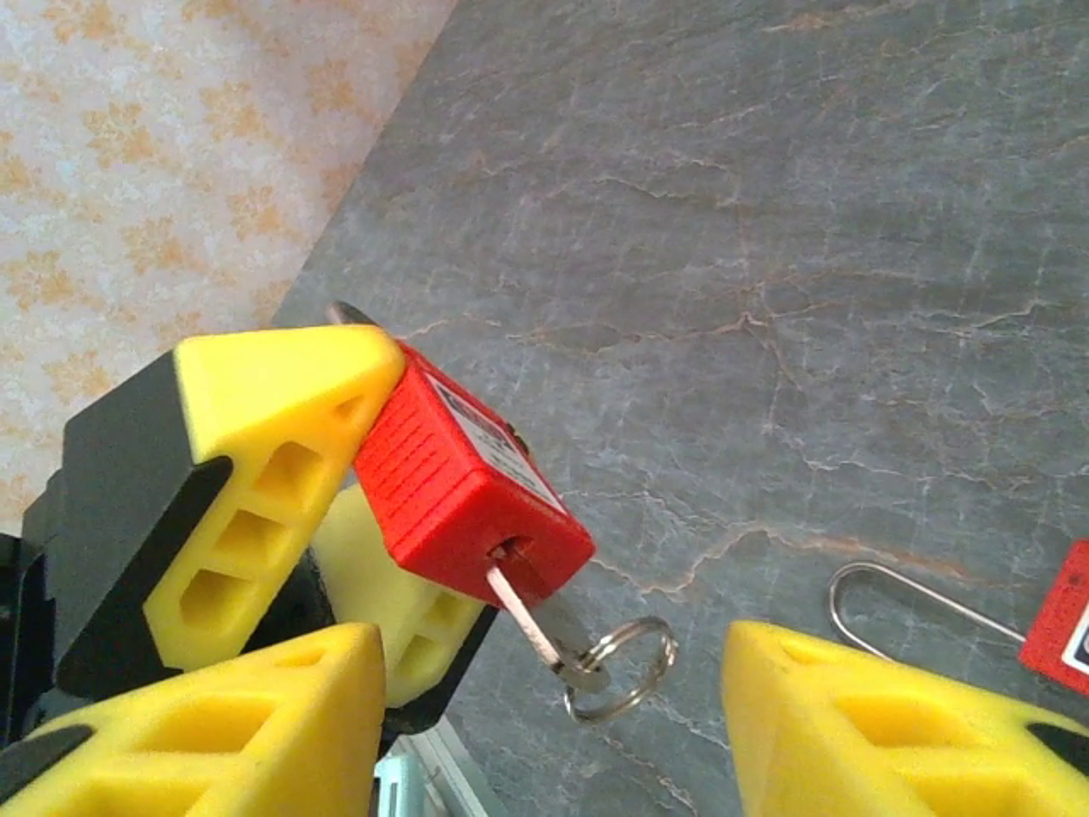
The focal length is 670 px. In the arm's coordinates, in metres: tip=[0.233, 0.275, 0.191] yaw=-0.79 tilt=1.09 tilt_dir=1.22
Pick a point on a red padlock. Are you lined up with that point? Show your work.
Red padlock: at (463, 502)
Going straight down, the gripper lands at: (890, 702)
Gap right in the image ≈ -0.009 m
Gap up in the image ≈ 0.021 m
Image right, in the arm's axes = (cos(yaw), sin(yaw)) = (cos(-0.79), sin(-0.79)) = (0.704, -0.710)
Image up, in the arm's axes = (-sin(yaw), cos(yaw)) = (0.710, 0.704)
Move = gap right × image right + gap up × image up = -0.009 × (0.704, -0.710) + 0.021 × (0.710, 0.704) = (0.009, 0.021) m
New position = tip + move = (0.233, 0.275) + (0.009, 0.021) = (0.242, 0.296) m
Distance to move = √(0.009² + 0.021²) = 0.023 m
Lined up (within 0.02 m)? 0.023 ≥ 0.02, so no
